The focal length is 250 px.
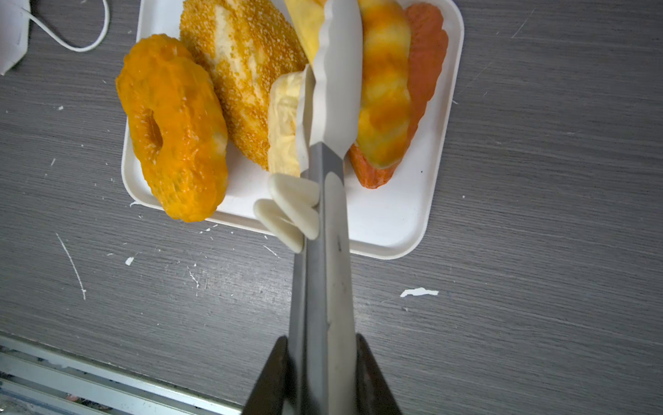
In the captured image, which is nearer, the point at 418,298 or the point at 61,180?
the point at 418,298

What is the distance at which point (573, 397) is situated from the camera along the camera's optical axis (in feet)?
0.778

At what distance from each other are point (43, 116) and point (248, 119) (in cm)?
27.1

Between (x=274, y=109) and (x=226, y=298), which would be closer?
(x=274, y=109)

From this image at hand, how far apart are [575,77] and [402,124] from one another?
19.6cm

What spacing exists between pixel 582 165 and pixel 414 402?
0.820 feet

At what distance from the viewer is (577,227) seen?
0.752 ft

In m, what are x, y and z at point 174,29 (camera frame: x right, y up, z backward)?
(-0.158, 0.168, -0.246)

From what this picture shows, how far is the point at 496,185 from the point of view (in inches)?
9.18

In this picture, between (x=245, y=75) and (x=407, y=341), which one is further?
(x=407, y=341)

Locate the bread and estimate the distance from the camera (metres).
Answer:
[244, 84], 0.188 metres

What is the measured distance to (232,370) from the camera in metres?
0.265

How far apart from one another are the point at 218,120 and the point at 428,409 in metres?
0.306

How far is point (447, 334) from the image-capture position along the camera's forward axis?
244mm

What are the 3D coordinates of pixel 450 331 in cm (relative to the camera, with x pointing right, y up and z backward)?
(11.0, -10.8, -24.4)

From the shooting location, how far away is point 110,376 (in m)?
0.278

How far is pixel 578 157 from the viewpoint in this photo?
226 millimetres

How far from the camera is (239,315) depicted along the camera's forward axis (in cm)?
26.1
